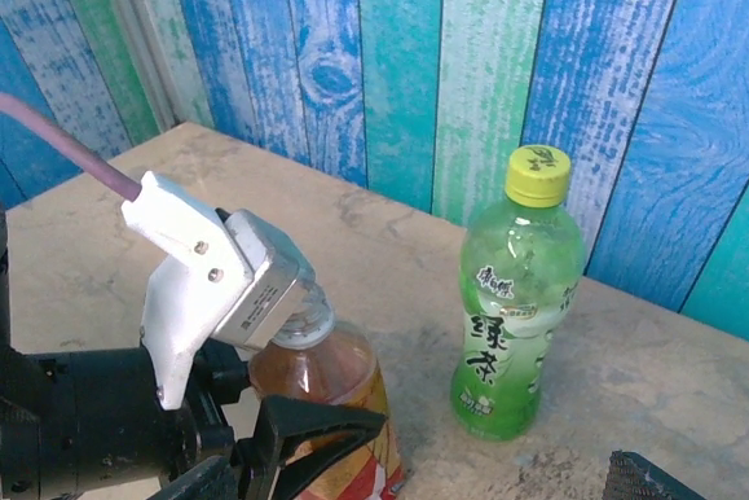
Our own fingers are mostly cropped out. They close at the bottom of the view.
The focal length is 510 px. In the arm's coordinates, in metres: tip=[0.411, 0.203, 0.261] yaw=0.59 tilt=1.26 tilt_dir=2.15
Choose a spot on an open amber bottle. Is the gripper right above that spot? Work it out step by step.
Open amber bottle: pixel (339, 373)
Spot straight below the gripper: below the image
Gap right in the image ≈ -0.038 m
Gap up in the image ≈ 0.102 m
Image right, in the arm's axes = (cos(yaw), sin(yaw)) = (cos(0.59), sin(0.59)) = (0.831, 0.556)
Image up, in the arm's axes = (-sin(yaw), cos(yaw)) = (-0.556, 0.831)
Move = gap right × image right + gap up × image up = -0.038 × (0.831, 0.556) + 0.102 × (-0.556, 0.831) = (-0.088, 0.064) m
Target = tip + move = (0.411, 0.203) + (-0.088, 0.064) = (0.323, 0.267) m
Length of the move = √((-0.088)² + 0.064²) = 0.109 m
Lined up (within 0.02 m)? 0.109 ≥ 0.02, so no
